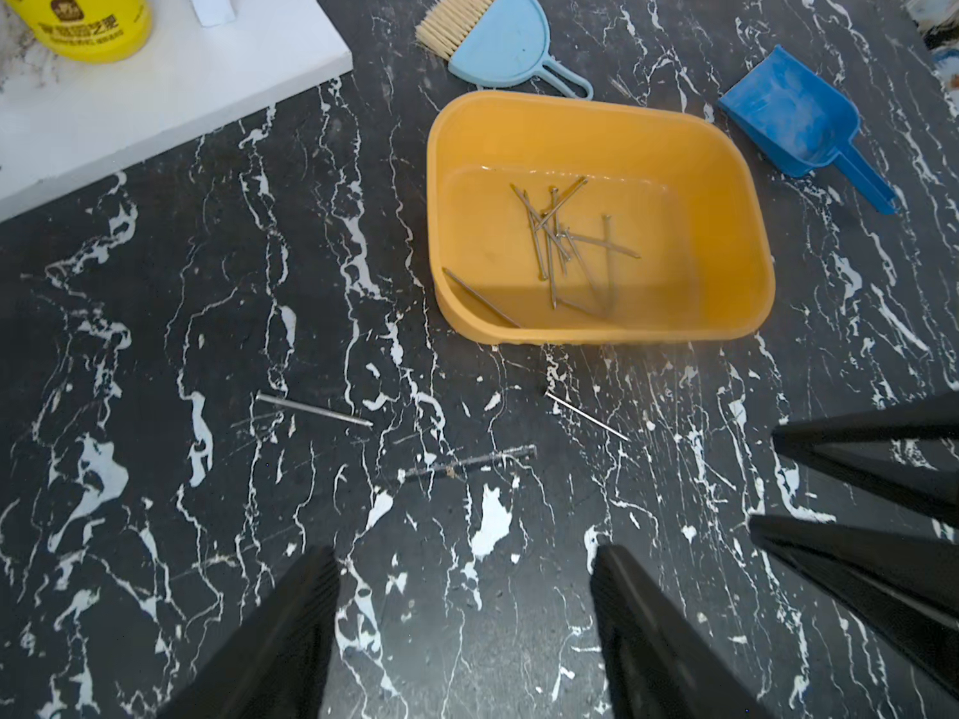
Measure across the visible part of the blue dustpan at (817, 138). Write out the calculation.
Actual span ≈ 18.6 cm
Endpoints: (753, 69), (888, 214)
Span in the image = √((888 - 753)² + (214 - 69)²) = 198 px
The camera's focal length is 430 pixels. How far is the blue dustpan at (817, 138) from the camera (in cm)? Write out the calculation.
Depth = focal length · actual span / span in the image = 430 · 18.6 / 198 = 40.4 cm
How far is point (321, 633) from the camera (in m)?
0.085
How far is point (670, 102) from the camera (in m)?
0.412
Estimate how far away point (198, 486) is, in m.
0.255
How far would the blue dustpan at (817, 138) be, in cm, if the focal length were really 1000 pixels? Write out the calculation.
Depth = focal length · actual span / span in the image = 1000 · 18.6 / 198 = 93.9 cm
